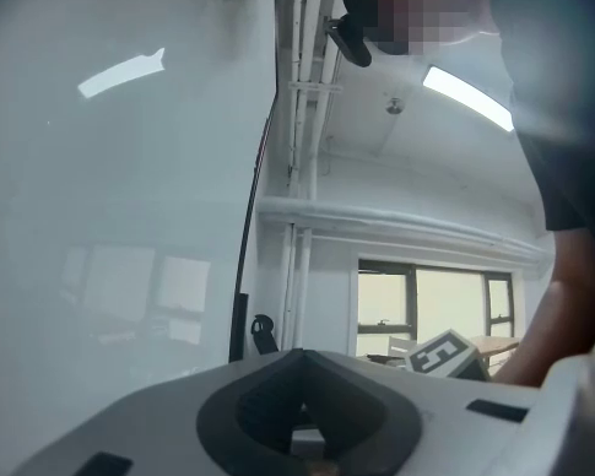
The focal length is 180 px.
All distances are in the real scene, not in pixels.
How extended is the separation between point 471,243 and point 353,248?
1725mm

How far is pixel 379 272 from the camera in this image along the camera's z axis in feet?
7.892

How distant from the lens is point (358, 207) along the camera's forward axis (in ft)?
5.876

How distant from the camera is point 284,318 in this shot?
1.743m

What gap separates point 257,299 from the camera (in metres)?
1.981

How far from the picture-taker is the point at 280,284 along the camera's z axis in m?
1.877

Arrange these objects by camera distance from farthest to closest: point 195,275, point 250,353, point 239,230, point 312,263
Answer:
point 312,263 → point 250,353 → point 239,230 → point 195,275

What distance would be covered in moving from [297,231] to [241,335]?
1.897 meters

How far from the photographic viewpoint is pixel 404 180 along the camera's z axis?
2.532 meters

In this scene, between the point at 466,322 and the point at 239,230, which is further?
the point at 466,322

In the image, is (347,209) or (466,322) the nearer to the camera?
(347,209)

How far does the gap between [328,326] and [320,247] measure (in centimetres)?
95.6

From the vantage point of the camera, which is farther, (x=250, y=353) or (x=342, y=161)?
(x=342, y=161)

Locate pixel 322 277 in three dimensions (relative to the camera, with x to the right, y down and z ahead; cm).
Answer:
(28.9, 46.8, 212.4)

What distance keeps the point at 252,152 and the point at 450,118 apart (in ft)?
9.773

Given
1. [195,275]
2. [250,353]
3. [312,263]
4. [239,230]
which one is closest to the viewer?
[195,275]

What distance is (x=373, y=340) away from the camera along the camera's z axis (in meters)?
2.101

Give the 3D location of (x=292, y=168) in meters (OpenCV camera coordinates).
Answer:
(-0.063, -0.872, 2.280)

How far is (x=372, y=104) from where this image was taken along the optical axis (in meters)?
2.007

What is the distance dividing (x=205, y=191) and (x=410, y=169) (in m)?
3.282

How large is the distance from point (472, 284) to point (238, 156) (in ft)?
13.277

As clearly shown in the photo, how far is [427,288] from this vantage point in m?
2.411

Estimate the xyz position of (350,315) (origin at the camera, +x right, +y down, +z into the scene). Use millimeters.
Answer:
(617, 904, 1987)
